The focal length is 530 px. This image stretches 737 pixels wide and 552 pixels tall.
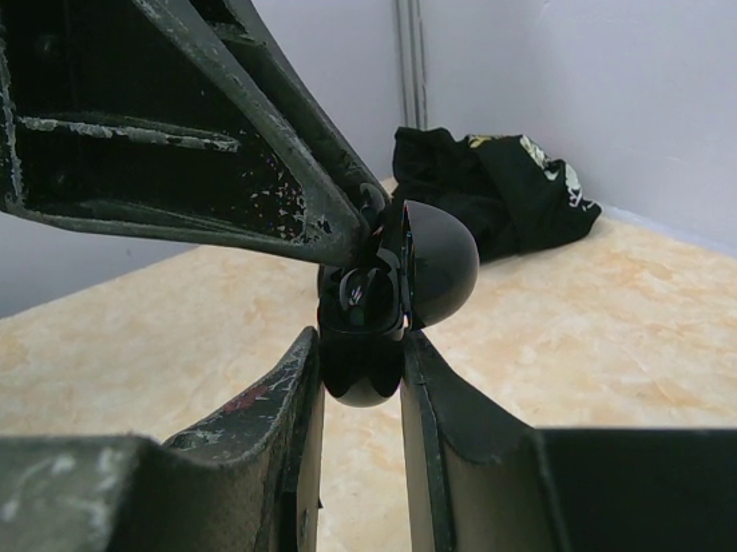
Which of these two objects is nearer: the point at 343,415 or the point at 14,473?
the point at 14,473

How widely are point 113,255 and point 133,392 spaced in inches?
12.64

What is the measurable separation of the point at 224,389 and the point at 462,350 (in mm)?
218

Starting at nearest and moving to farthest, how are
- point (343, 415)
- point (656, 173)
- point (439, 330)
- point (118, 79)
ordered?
1. point (118, 79)
2. point (343, 415)
3. point (439, 330)
4. point (656, 173)

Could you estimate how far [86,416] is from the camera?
18.31 inches

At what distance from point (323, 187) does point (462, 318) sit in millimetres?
425

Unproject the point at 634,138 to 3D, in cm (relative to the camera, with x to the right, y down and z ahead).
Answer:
(32.8, -17.0, 62.9)

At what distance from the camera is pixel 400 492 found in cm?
36.1

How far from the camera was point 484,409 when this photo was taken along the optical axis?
8.9 cm

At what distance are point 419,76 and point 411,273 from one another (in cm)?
86.4

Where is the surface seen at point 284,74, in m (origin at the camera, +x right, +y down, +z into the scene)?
(-0.021, -0.051, 0.132)

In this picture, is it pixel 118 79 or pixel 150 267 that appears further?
pixel 150 267

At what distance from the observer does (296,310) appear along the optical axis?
572mm

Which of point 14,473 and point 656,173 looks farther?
point 656,173

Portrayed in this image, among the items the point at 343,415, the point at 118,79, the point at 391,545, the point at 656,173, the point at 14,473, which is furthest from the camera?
the point at 656,173

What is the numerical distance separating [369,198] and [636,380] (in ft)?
1.248

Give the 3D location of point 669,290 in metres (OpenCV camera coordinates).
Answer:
(0.307, 0.015, 0.523)

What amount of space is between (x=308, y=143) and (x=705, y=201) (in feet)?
1.986

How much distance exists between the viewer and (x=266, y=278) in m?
0.638

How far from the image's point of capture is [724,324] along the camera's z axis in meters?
0.471

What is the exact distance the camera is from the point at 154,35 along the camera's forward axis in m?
0.111

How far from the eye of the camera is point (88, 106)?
0.395 feet

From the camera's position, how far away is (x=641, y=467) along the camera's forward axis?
0.032 metres
